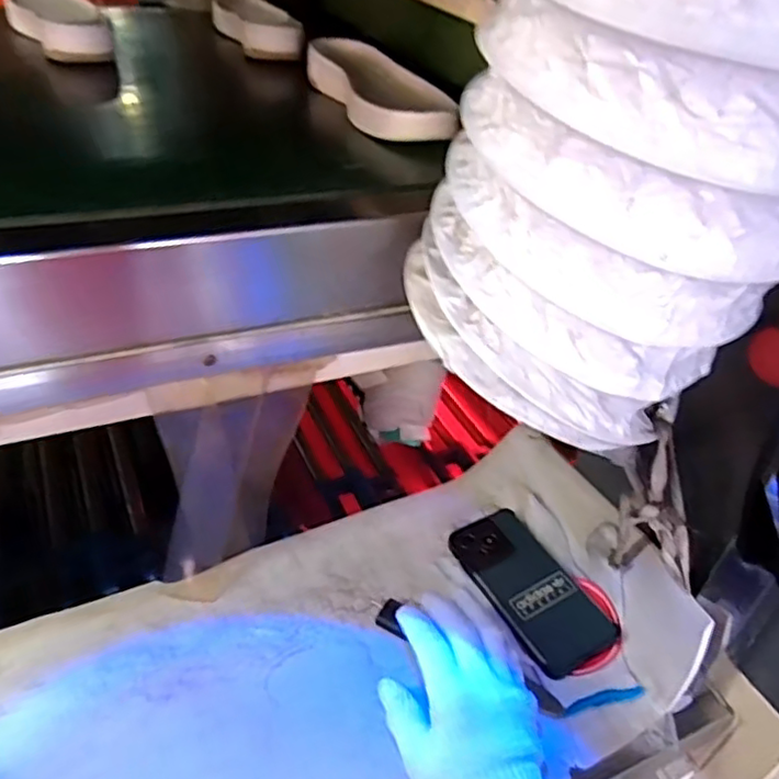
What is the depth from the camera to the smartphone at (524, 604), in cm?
62.7
